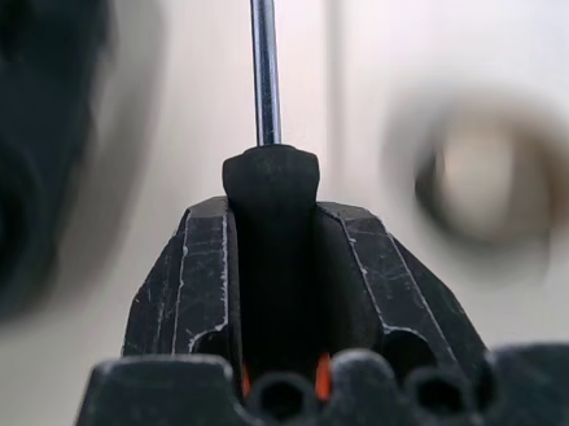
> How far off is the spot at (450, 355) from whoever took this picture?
2.5 in.
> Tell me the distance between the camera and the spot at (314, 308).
3.7 in.
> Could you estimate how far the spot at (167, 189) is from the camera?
6.4 in.
